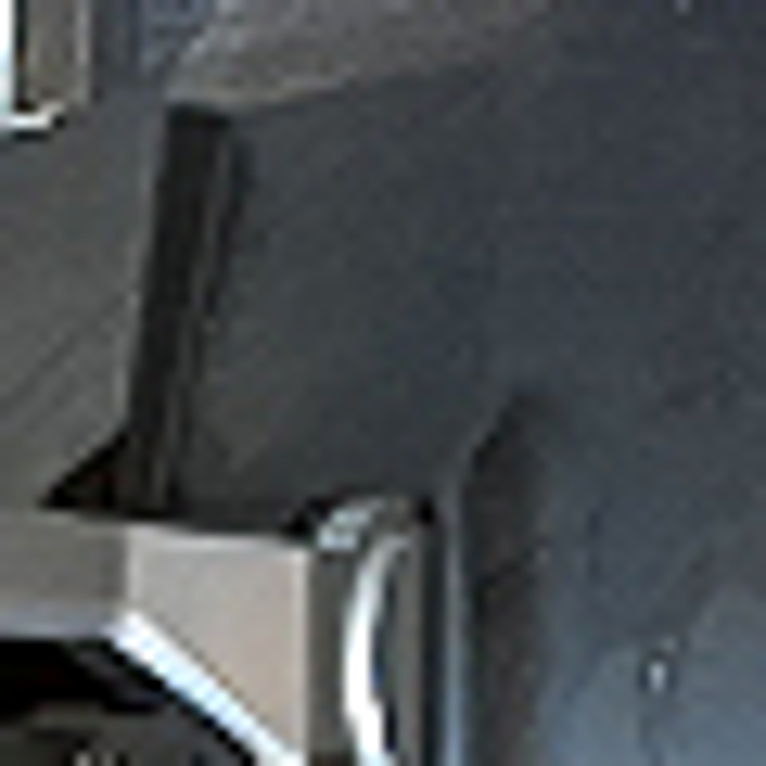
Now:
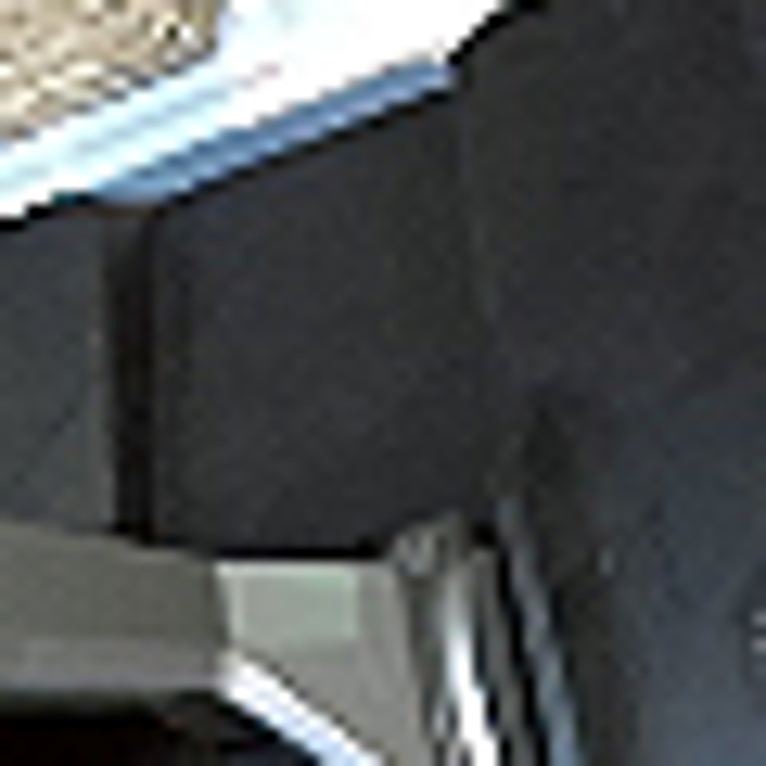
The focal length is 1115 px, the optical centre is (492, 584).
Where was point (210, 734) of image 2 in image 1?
[108, 672]
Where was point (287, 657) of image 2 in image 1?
[181, 619]
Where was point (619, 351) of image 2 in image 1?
[599, 361]
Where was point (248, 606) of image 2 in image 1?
[148, 573]
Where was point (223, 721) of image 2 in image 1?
[115, 665]
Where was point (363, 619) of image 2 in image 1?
[264, 591]
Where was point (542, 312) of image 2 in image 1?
[539, 308]
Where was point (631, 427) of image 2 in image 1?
[593, 437]
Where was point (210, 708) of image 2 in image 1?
[105, 653]
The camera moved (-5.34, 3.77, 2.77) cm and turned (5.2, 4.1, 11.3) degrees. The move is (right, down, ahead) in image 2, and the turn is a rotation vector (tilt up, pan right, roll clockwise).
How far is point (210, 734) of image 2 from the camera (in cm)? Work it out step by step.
In image 1: (108, 672)
Lens distortion: small
Corrected for the turn = (108, 672) rotated by (-5.2, -4.1, -11.3) degrees = (47, 863)
Parallax in x = 47 - 210 = -163 px
Pixels from centre = 47 - 492 = -445 px
Depth = (focal length × move right - pixels from centre × move ahead) / parallax = (1115 × (-5.34) - (-445) × 2.77) / (-163) = (-5954.1 - (-1232.65)) / (-163) = -4721.45 / (-163) = 29.0 cm
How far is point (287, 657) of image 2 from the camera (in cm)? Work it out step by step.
In image 1: (181, 619)
Lens distortion: small
Corrected for the turn = (181, 619) rotated by (-5.2, -4.1, -11.3) degrees = (114, 793)
Parallax in x = 114 - 287 = -173 px
Pixels from centre = 114 - 492 = -378 px
Depth = (focal length × move right - pixels from centre × move ahead) / parallax = (1115 × (-5.34) - (-378) × 2.77) / (-173) = (-5954.1 - (-1047.06)) / (-173) = -4907.04 / (-173) = 28.4 cm
